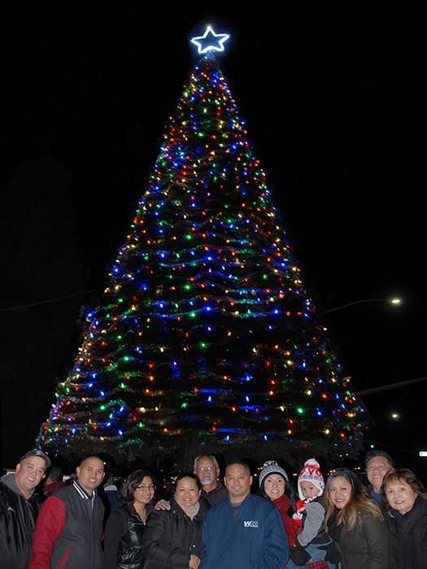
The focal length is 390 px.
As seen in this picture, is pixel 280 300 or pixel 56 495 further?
pixel 280 300

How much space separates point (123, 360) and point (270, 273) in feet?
7.80

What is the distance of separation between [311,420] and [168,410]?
1.73 m

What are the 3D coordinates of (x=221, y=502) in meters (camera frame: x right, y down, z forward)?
(0.06, 1.72, 3.09)

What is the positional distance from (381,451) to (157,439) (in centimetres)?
231

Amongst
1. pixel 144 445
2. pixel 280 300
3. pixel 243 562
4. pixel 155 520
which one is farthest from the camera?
pixel 280 300

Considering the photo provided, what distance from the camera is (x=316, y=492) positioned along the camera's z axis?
11.1 feet

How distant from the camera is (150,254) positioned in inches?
225

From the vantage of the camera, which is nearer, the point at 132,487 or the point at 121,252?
the point at 132,487

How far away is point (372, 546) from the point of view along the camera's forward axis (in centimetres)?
280

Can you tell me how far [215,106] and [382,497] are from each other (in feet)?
22.8

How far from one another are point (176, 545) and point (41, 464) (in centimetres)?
127

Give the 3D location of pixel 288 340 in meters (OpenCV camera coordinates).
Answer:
(1.00, 0.76, 5.26)

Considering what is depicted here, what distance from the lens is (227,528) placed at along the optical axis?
2.90 meters

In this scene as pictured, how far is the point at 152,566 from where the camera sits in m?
3.08

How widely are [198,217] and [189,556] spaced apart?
14.4 ft

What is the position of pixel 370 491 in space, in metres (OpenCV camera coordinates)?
(1.35, 1.78, 3.38)

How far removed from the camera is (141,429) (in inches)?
176

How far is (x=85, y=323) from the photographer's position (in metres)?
5.89

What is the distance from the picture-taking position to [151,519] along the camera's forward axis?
323cm

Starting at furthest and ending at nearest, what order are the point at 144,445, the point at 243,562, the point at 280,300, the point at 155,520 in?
the point at 280,300
the point at 144,445
the point at 155,520
the point at 243,562

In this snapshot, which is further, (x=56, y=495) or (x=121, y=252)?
(x=121, y=252)

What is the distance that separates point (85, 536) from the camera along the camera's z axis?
3062mm
